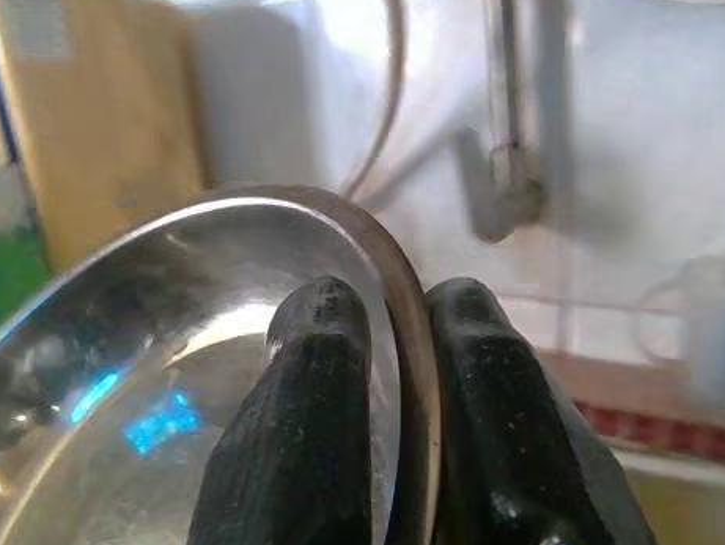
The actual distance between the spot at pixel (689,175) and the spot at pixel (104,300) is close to 346 mm.
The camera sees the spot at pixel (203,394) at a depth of 170 mm.
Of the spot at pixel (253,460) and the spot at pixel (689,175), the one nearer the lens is the spot at pixel (253,460).
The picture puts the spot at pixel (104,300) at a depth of 181 mm.
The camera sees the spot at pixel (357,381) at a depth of 71 mm.
